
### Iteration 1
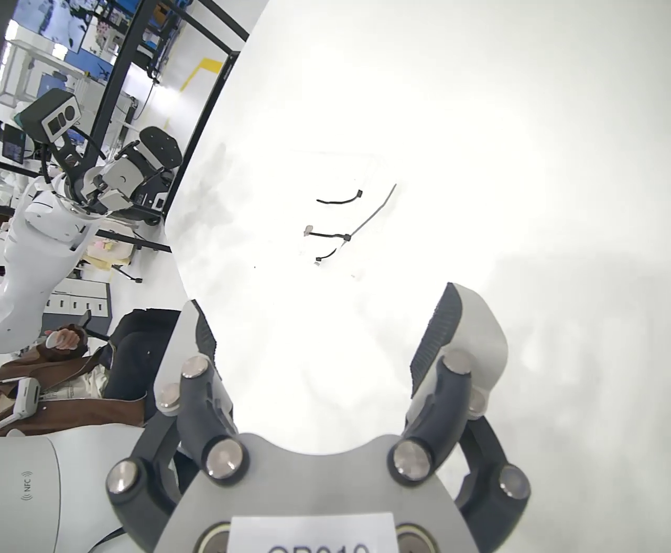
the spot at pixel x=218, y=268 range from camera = 38.2 centimetres

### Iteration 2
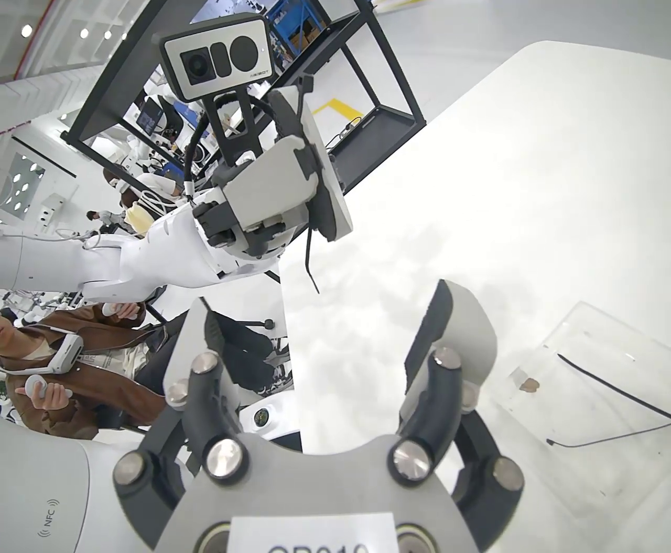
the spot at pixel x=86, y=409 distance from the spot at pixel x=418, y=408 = 123.3 centimetres
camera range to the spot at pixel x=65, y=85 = 339.2 centimetres
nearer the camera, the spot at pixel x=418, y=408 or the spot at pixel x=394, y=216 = the spot at pixel x=418, y=408

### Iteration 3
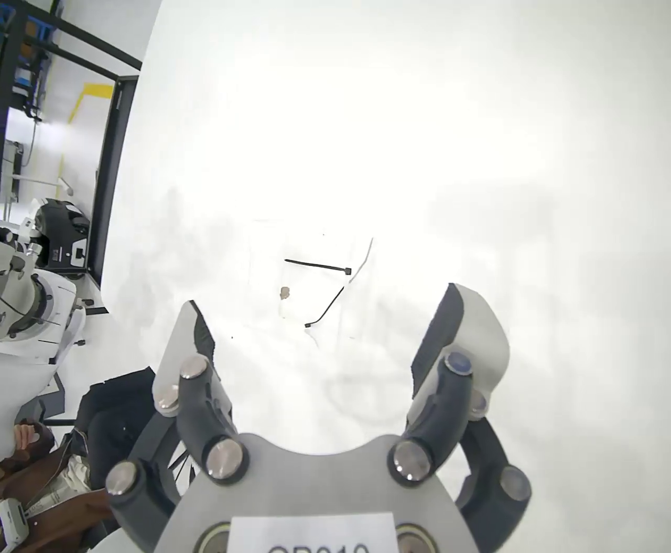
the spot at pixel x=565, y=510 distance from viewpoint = 14.0 centimetres
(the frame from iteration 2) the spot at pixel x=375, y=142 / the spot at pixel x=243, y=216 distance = 97.0 centimetres

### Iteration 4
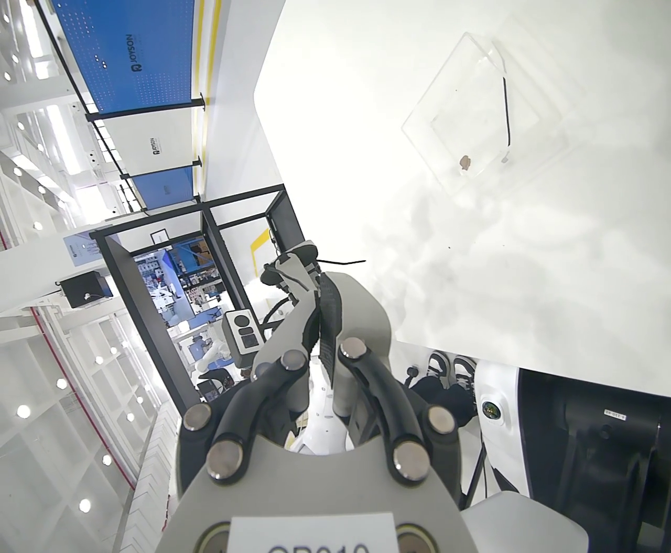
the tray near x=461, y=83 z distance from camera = 22.7 centimetres
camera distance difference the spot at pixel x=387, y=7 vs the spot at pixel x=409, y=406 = 18.2 centimetres
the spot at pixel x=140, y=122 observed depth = 284.8 centimetres
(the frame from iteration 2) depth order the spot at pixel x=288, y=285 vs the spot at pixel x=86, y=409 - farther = the spot at pixel x=86, y=409

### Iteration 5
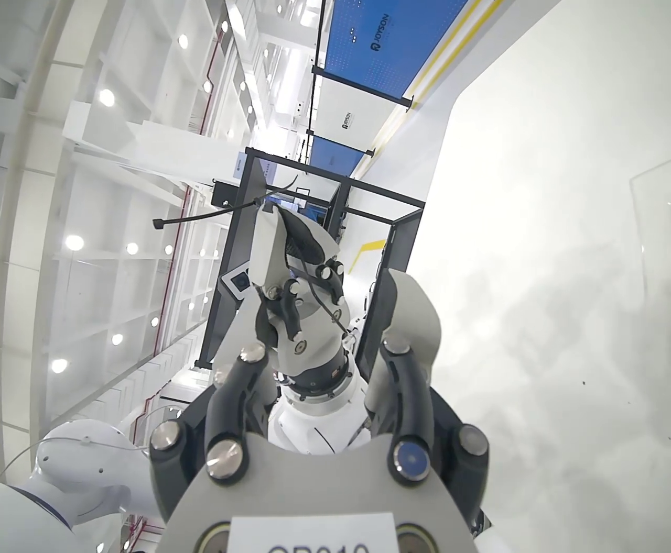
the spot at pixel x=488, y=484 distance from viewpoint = 23.8 centimetres
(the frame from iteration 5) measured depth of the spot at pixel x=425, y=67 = 248.2 centimetres
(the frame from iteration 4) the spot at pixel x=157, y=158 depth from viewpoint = 357.1 centimetres

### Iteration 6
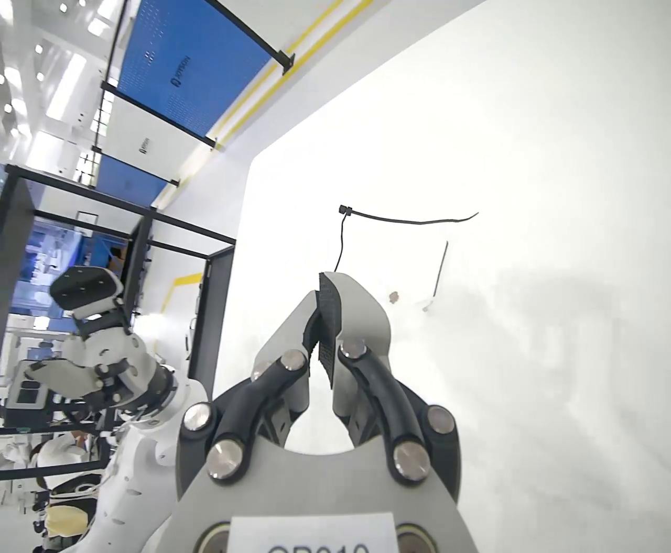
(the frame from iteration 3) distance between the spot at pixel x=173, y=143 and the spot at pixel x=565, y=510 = 53.7 centimetres
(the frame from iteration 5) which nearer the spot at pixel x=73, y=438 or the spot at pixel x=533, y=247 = the spot at pixel x=533, y=247
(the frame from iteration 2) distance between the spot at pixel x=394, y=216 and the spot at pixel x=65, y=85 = 586.8 centimetres
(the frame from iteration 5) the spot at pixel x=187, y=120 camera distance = 354.3 centimetres
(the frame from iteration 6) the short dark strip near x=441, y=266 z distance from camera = 25.5 centimetres
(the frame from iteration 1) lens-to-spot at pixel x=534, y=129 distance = 15.1 centimetres
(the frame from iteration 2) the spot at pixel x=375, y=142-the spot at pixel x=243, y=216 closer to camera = the spot at pixel x=243, y=216
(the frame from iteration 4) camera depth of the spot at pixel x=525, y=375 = 55.3 centimetres
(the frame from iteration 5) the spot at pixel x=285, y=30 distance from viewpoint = 388.4 centimetres
